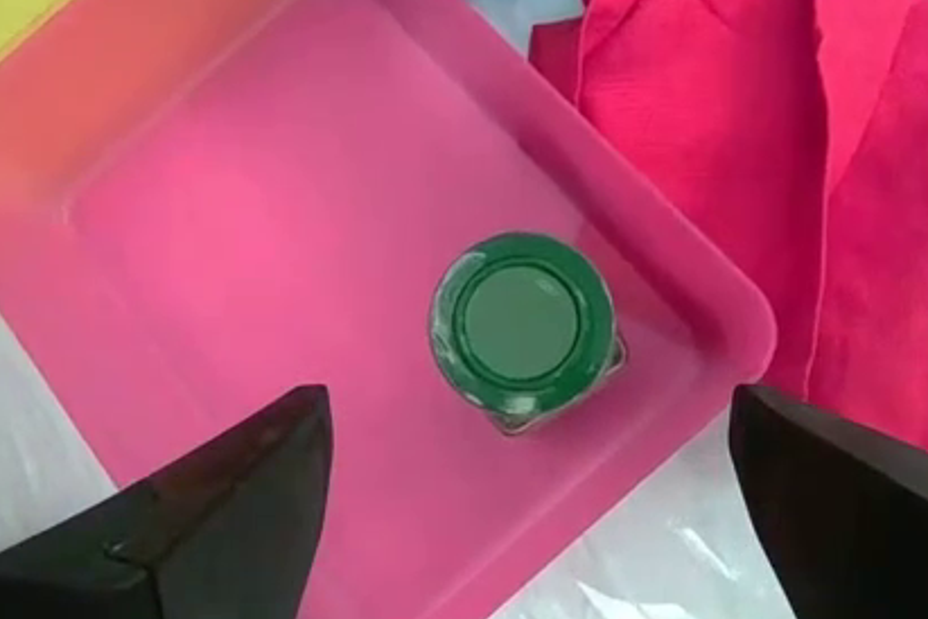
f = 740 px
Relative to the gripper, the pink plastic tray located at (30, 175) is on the left.
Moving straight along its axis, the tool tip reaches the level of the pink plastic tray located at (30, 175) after 20.8 centimeters.
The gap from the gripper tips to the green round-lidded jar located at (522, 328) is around 6.5 centimeters.
